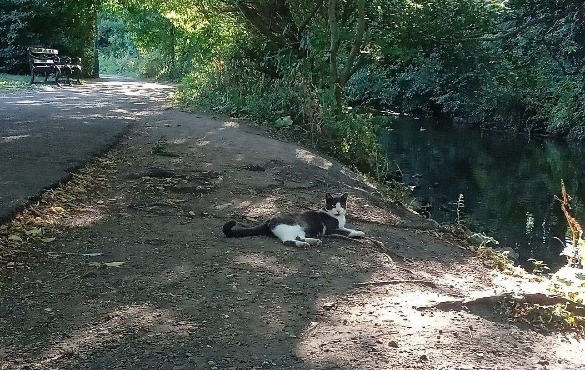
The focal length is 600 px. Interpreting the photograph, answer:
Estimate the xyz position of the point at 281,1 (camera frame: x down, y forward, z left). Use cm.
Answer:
(-453, 1473, 28)

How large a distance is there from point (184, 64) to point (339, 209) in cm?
2816

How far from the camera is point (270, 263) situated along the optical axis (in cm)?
469

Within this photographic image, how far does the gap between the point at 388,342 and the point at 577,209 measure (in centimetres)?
1092

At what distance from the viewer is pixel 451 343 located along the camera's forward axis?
347 centimetres

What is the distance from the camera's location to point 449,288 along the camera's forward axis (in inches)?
191

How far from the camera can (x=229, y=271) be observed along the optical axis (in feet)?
14.6

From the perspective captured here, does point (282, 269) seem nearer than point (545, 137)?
Yes

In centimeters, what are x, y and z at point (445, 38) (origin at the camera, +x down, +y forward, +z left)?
(-361, 1478, -377)

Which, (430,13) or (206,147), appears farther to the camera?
(430,13)

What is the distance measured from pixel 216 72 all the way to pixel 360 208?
1017cm

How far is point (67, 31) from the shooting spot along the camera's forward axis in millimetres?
25062

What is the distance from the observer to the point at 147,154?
28.4 ft

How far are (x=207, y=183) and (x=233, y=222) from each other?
221 centimetres

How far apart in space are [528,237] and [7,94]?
1267 cm

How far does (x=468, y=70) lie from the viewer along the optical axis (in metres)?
18.4

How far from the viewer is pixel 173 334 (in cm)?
339

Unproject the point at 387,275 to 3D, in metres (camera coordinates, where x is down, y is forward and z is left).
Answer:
(0.73, 4.81, -0.76)

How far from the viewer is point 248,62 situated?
52.3 ft

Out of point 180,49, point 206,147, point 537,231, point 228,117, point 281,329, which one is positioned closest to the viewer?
point 281,329

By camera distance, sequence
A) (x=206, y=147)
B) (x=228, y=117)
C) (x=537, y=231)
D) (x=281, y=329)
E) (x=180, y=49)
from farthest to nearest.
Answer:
(x=180, y=49), (x=228, y=117), (x=537, y=231), (x=206, y=147), (x=281, y=329)

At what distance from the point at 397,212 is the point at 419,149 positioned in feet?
43.1

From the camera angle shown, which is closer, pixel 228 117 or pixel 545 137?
pixel 228 117
